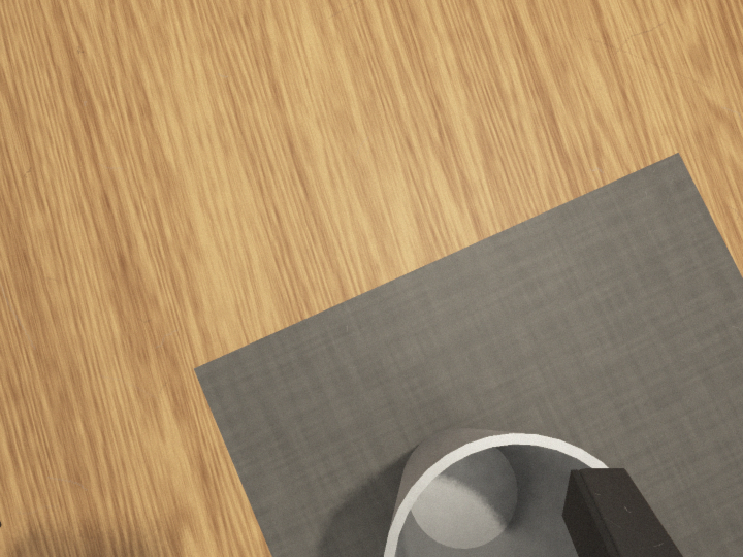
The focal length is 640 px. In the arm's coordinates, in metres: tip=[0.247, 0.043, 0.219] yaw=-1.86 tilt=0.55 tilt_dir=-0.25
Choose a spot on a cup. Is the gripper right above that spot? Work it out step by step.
Cup: at (485, 496)
Going straight down, the gripper lands at: (334, 401)
Offset right in the image ≈ 0.068 m
Offset up in the image ≈ -0.042 m
Image right, in the arm's axes = (cos(yaw), sin(yaw)) = (cos(-1.86), sin(-1.86)) = (-0.285, -0.958)
Image up, in the arm's axes = (-sin(yaw), cos(yaw)) = (0.958, -0.285)
Move = offset right × image right + offset up × image up = 0.068 × (-0.285, -0.958) + (-0.042) × (0.958, -0.285) = (-0.060, -0.053) m
New position = tip + move = (0.247, 0.043) + (-0.060, -0.053) = (0.187, -0.010) m
Length of the move = √((-0.060)² + (-0.053)²) = 0.080 m
Lined up (within 0.02 m)? 0.080 ≥ 0.02, so no
